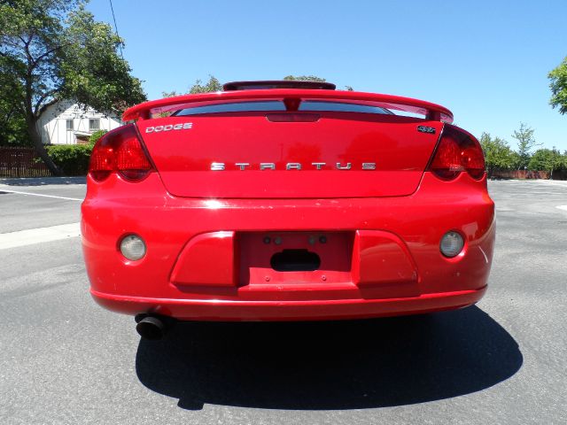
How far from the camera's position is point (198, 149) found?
6.81 feet

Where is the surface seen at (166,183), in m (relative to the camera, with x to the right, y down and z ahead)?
(-0.51, -0.13, 2.06)

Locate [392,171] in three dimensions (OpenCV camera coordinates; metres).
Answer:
(0.49, -0.18, 2.12)

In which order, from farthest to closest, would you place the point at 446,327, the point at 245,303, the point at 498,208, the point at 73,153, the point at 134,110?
the point at 73,153, the point at 498,208, the point at 446,327, the point at 134,110, the point at 245,303

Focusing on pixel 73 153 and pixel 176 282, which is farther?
pixel 73 153

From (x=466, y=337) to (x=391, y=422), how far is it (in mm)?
1129

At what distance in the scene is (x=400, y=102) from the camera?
7.30ft

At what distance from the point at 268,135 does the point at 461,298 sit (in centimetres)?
113

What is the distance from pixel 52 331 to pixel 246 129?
186 centimetres

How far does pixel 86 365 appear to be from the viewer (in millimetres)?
2430

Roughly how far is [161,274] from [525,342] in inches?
84.1

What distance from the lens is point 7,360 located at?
2.49m

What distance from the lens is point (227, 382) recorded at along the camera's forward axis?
7.38 feet

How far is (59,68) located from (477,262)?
80.9 ft

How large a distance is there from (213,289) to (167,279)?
0.65 feet

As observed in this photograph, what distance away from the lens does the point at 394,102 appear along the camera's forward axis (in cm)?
223

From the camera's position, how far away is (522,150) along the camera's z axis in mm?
73438

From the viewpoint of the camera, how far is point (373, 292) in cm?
199

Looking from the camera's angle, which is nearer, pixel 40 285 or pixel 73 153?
pixel 40 285

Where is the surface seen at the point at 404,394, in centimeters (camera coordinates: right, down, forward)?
(55, 83, 214)

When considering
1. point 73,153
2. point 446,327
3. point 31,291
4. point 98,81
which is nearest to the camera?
point 446,327

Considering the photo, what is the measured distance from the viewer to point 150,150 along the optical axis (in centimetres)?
212

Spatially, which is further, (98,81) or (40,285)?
(98,81)
